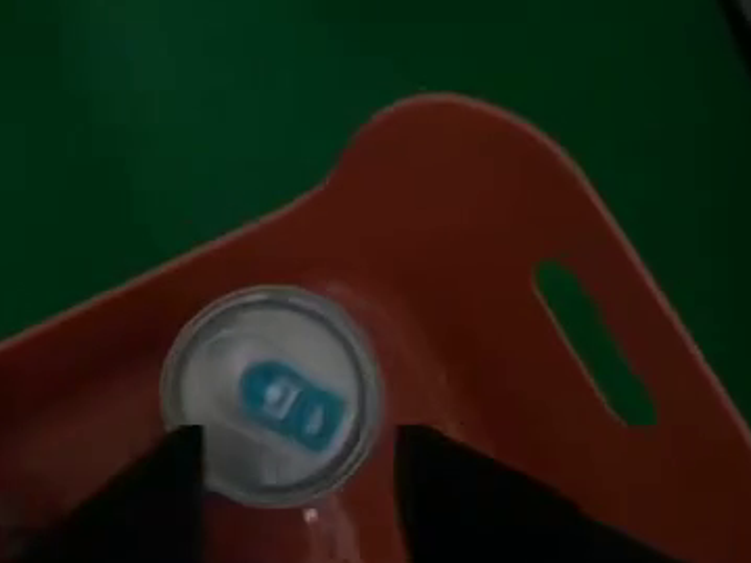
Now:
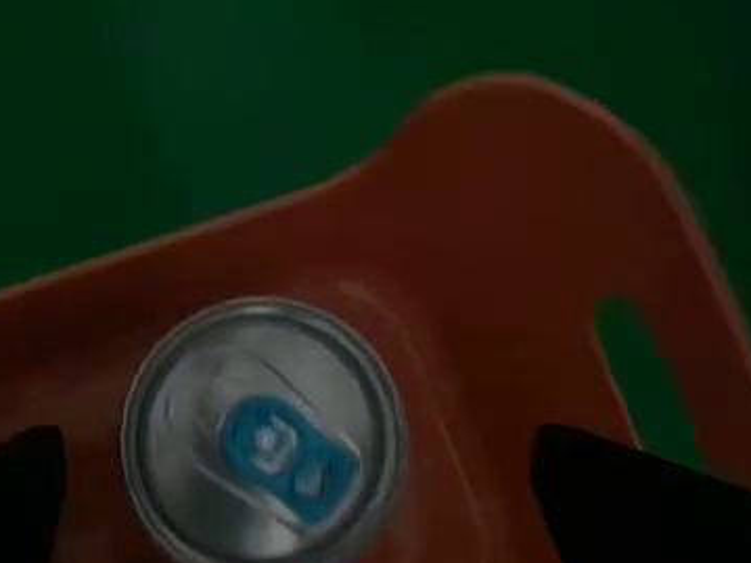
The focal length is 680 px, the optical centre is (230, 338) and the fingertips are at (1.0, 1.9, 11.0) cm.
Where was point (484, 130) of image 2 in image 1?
[418, 143]
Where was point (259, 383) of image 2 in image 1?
[261, 352]
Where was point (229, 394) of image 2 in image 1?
[239, 364]
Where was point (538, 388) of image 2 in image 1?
[502, 348]
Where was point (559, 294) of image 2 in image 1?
[504, 265]
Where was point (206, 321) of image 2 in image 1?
[215, 312]
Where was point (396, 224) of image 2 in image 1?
[362, 227]
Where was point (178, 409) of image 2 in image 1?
[204, 380]
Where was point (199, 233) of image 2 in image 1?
[205, 251]
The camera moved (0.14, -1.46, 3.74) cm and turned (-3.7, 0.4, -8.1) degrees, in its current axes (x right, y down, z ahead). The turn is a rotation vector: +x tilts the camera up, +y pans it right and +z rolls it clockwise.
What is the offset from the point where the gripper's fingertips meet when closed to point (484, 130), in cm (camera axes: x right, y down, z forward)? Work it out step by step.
Same point in image 1: (418, 143)
Lens distortion: small
With the camera's turn undone = (418, 143) rotated by (3.7, -0.4, 8.1) degrees = (446, 124)
Parallax in x = 446 − 484 = -38 px
Pixels from centre = 446 − 230 = 216 px
Depth = (focal length × move right − pixels from centre × move ahead) ÷ parallax = (680 × 0.14 − 216 × 3.74) ÷ (-38) = (95.2 − 807.84) ÷ (-38) = -712.64 ÷ (-38) = 18.8 cm
Right of the camera = (x − centre x) × depth ÷ focal length = (484 − 230) × 18.8 ÷ 680 = 7.0 cm
Down from the camera = (y − centre y) × depth ÷ focal length = (130 − 338) × 18.8 ÷ 680 = -5.8 cm
From the fingertips = (right, down, depth) − fingertips = (7.0, -5.8, 18.8) − (1.0, 1.9, 11.0) = (6.0, -7.7, 7.8) cm
Between the fingers? no
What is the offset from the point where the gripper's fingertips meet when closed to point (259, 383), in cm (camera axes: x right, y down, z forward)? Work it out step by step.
Same point in image 1: (261, 352)
Lens distortion: small
With the camera's turn undone = (261, 352) rotated by (3.7, -0.4, 8.1) degrees = (257, 312)
Parallax in y = 312 − 383 = -71 px
Pixels from centre = 312 − 338 = -26 px
Depth = (focal length × move down − pixels from centre × move ahead) ÷ parallax = (680 × (-1.46) − (-26) × 3.74) ÷ (-71) = (-992.8 − (-97.24)) ÷ (-71) = -895.56 ÷ (-71) = 12.6 cm
Right of the camera = (x − centre x) × depth ÷ focal length = (259 − 230) × 12.6 ÷ 680 = 0.5 cm
Down from the camera = (y − centre y) × depth ÷ focal length = (383 − 338) × 12.6 ÷ 680 = 0.8 cm
From the fingertips = (right, down, depth) − fingertips = (0.5, 0.8, 12.6) − (1.0, 1.9, 11.0) = (-0.5, -1.1, 1.6) cm
Between the fingers? no
